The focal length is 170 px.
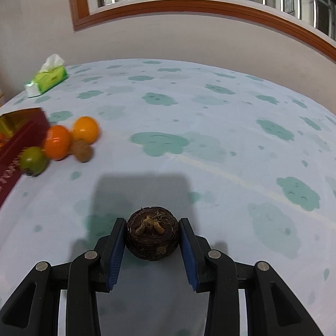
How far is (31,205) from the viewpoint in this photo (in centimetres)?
13.4

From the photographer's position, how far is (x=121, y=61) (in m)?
0.540

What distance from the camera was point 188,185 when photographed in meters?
0.156

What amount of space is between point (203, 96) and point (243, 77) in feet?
0.811

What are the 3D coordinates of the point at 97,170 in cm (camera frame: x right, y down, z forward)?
(-7.3, 0.2, 16.7)

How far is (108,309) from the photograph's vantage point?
81 millimetres

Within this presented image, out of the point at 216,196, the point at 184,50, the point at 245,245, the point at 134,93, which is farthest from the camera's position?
the point at 184,50

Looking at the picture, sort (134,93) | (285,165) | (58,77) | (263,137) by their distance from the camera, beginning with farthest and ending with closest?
1. (58,77)
2. (134,93)
3. (263,137)
4. (285,165)

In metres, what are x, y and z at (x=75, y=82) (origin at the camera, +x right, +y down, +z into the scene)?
(-0.266, -0.260, 0.399)

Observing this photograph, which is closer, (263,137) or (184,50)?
(263,137)

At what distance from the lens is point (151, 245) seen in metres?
0.093

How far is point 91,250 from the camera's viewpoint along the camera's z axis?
70mm

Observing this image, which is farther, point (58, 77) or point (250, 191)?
point (58, 77)

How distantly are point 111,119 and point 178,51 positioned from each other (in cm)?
62.7

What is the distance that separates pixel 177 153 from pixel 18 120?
0.978 ft

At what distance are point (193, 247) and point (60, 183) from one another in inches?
5.95

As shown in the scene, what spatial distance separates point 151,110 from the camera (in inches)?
9.79

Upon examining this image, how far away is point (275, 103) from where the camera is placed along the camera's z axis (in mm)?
308

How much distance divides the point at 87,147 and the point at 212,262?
0.162 m

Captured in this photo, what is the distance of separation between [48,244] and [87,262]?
86 mm

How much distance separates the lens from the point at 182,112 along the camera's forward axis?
0.808 ft

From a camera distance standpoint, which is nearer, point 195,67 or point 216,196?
point 216,196

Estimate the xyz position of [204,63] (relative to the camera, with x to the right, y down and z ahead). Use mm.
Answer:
(171, -465, 637)
